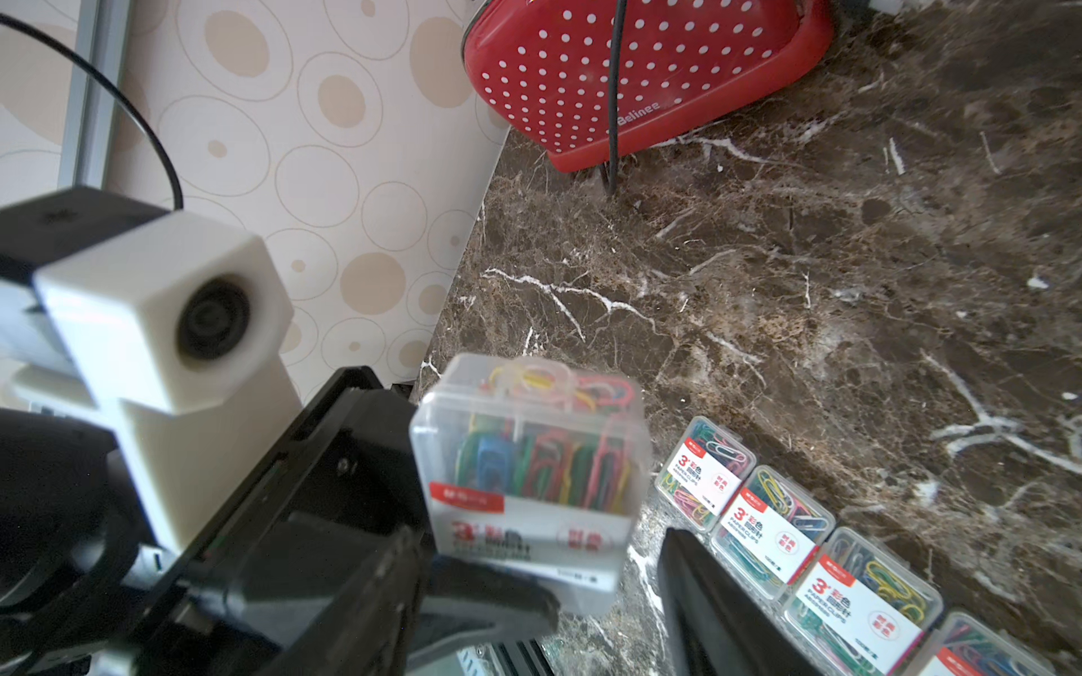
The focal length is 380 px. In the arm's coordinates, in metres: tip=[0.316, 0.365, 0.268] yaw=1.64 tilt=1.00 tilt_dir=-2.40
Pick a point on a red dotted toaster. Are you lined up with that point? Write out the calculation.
Red dotted toaster: pixel (708, 54)
Spot straight below the gripper: (541, 551)
Offset right in the picture ≈ 0.005 m
Offset up in the picture ≈ 0.288 m
Picture right, in the arm's axes = (cos(yaw), sin(yaw)) = (cos(1.64), sin(1.64)) = (-0.069, 0.998)
Picture up, in the arm's axes = (-sin(yaw), cos(yaw)) = (-0.998, -0.069)
Move = offset right × picture right + offset up × picture up = 0.005 × (-0.069, 0.998) + 0.288 × (-0.998, -0.069) = (-0.288, -0.015) m
New position = tip + move = (0.316, 0.365) + (-0.288, -0.015) = (0.028, 0.350) m
Distance to move = √((-0.288)² + (-0.015)²) = 0.288 m
Lined up (within 0.02 m)? 0.288 ≥ 0.02, so no
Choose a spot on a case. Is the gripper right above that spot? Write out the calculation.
Case: pixel (775, 526)
Spot straight below the gripper: (541, 551)
Offset right in the picture ≈ -0.006 m (measured parallel to the ground, though from here the point appears right of the landing spot)
Offset up in the picture ≈ -0.026 m (measured parallel to the ground, though from here the point appears above the landing spot)
Picture right, in the arm's axes = (cos(yaw), sin(yaw)) = (cos(1.64), sin(1.64)) = (-0.069, 0.998)
Picture up, in the arm's axes = (-sin(yaw), cos(yaw)) = (-0.998, -0.069)
Move = offset right × picture right + offset up × picture up = -0.006 × (-0.069, 0.998) + (-0.026) × (-0.998, -0.069) = (0.026, -0.004) m
New position = tip + move = (0.316, 0.365) + (0.026, -0.004) = (0.342, 0.361) m
Distance to move = √(0.026² + (-0.004)²) = 0.026 m
Lined up (within 0.02 m)? 0.026 ≥ 0.02, so no
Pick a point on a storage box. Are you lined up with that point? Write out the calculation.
Storage box: pixel (527, 432)
Spot straight below the gripper: (541, 551)
Offset right in the picture ≈ 0.013 m (measured parallel to the ground, though from here the point appears left of the landing spot)
Offset up in the picture ≈ 0.026 m
Picture right, in the arm's axes = (cos(yaw), sin(yaw)) = (cos(1.64), sin(1.64)) = (-0.069, 0.998)
Picture up, in the arm's axes = (-sin(yaw), cos(yaw)) = (-0.998, -0.069)
Move = offset right × picture right + offset up × picture up = 0.013 × (-0.069, 0.998) + 0.026 × (-0.998, -0.069) = (-0.027, 0.011) m
New position = tip + move = (0.316, 0.365) + (-0.027, 0.011) = (0.289, 0.376) m
Distance to move = √((-0.027)² + 0.011²) = 0.029 m
Lined up (within 0.02 m)? 0.029 ≥ 0.02, so no
